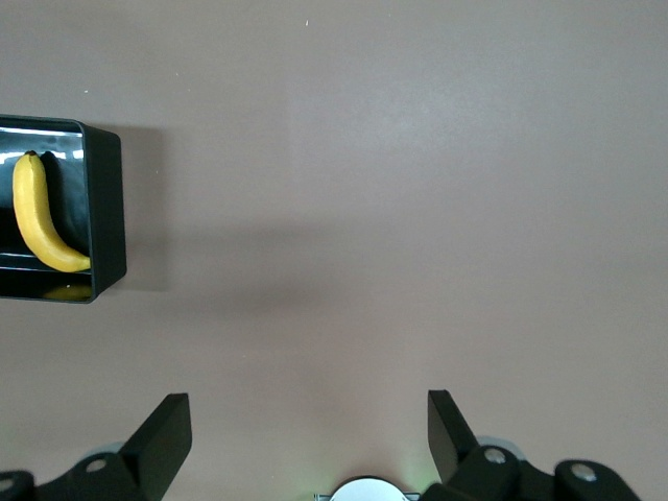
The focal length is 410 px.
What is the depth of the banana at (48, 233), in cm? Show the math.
Actual span ≈ 16.3 cm
Edges: (15, 166), (68, 272)
Span in the image = √((68 − 15)² + (272 − 166)²) = 119 px
Depth = focal length × actual span / span in the image = 410 × 16.3 / 119 = 56.2 cm
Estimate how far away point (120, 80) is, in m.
0.583
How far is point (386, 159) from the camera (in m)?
0.593
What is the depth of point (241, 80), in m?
0.576
